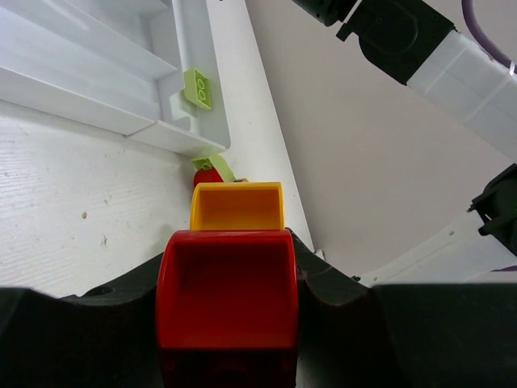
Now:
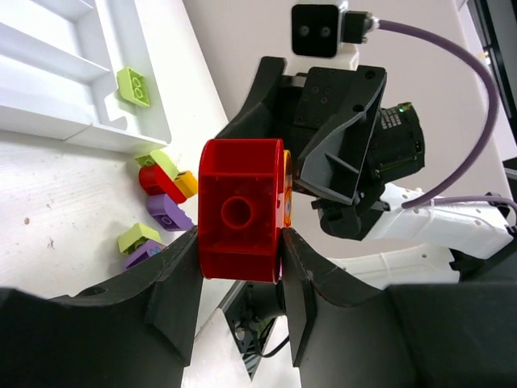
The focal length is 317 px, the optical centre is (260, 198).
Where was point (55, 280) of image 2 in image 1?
[104, 281]
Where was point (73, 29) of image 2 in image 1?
[146, 27]
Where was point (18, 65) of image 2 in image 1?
[93, 58]
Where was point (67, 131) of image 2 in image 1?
[131, 126]
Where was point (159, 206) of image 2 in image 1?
hidden
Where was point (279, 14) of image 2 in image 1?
hidden
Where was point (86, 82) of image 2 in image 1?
[153, 80]
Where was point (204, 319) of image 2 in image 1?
hidden
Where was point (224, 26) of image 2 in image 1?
[286, 36]
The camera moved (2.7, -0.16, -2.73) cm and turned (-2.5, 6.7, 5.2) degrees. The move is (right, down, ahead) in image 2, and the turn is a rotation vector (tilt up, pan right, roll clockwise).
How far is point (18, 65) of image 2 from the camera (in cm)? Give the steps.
Same point in image 1: (93, 58)
Lens distortion: small
Corrected for the turn = (93, 58) rotated by (2.5, -6.7, -5.2) degrees = (24, 49)
Disparity in y = 49 - 65 = -16 px
Pixels from centre = 49 - 198 = -149 px
Depth = (focal length * move down - pixels from centre * move ahead) / disparity = (317 * (-0.16) - (-149) * (-2.73)) / (-16) = (-50.72 - 406.77) / (-16) = -457.49 / (-16) = 28.6 cm
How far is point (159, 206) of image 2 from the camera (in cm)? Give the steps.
Same point in image 1: hidden, so can't triangulate
Estimated depth: about 39.0 cm
